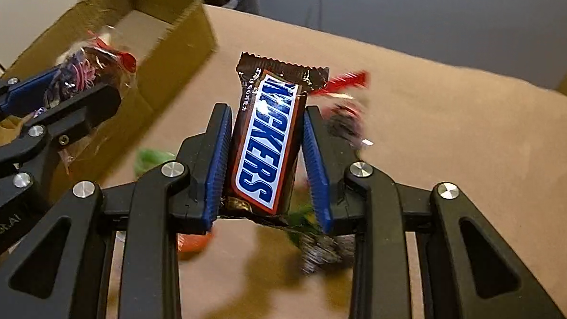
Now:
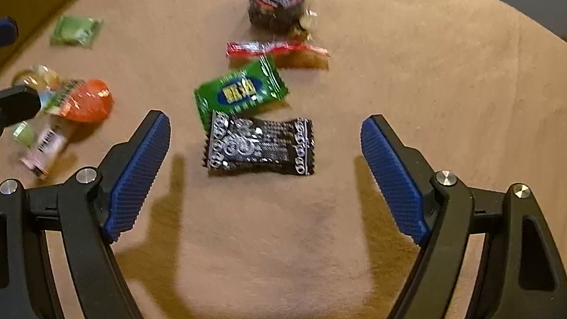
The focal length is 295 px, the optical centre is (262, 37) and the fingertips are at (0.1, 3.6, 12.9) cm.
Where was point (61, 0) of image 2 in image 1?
[137, 128]
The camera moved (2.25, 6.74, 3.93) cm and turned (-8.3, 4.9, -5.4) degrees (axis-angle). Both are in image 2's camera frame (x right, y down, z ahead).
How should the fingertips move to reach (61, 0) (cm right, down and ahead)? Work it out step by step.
In image 1: (137, 128)
Lens distortion: too large to triangulate
Estimated depth ≈ 19.5 cm
Right of the camera ≈ -16.1 cm
Down from the camera ≈ -3.0 cm
From the fingertips = (right, down, depth) − fingertips = (-16.1, -3.0, 19.5) − (0.1, 3.6, 12.9) = (-16.2, -6.6, 6.6) cm
Is that point where the fingertips would close? no
